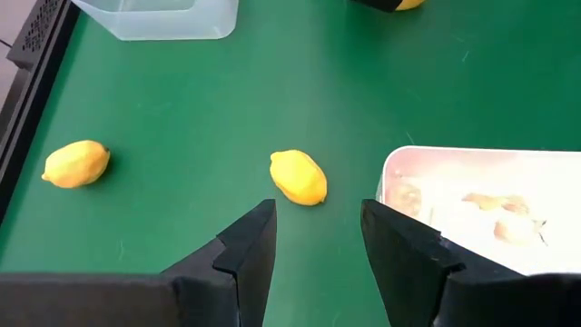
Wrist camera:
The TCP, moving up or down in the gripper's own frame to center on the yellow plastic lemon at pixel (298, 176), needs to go 2 inches down.
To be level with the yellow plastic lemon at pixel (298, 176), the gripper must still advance 7 inches.
